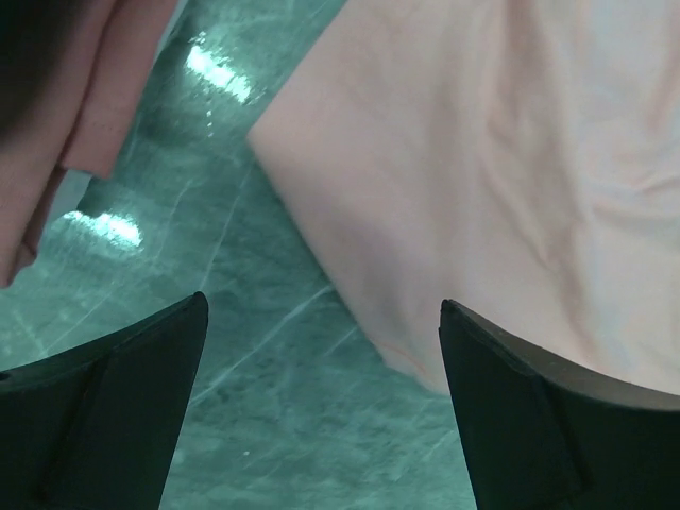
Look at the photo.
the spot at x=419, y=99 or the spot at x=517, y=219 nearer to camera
the spot at x=419, y=99

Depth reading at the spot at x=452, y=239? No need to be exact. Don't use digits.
twenty-two centimetres

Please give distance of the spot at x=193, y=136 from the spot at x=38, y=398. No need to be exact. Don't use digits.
thirteen centimetres

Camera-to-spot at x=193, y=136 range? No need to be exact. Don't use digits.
seventeen centimetres

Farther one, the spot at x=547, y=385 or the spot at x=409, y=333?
the spot at x=409, y=333

